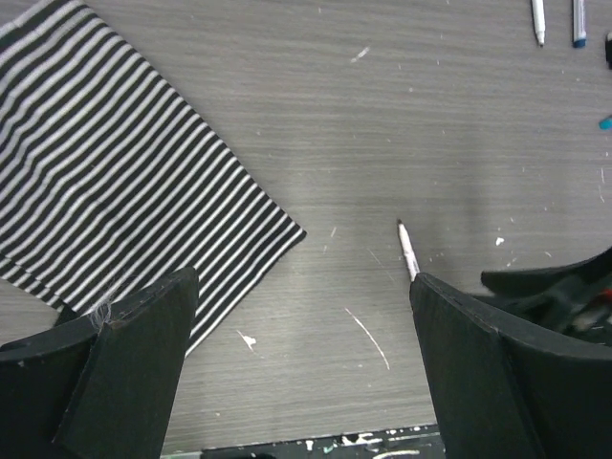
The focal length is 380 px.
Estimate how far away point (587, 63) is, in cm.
41.4
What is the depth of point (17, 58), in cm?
28.0
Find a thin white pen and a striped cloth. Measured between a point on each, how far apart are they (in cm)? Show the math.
Thin white pen: pixel (404, 239), depth: about 37.4 cm
Striped cloth: pixel (124, 191), depth: about 31.3 cm
Gap in the image plane: about 25.4 cm
Depth gap = 37.4 - 31.3 = 6.1 cm
Total distance = sqrt(gap in the image plane^2 + depth gap^2) = sqrt(25.4^2 + 6.1^2) = 26.1 cm
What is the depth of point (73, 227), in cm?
30.4
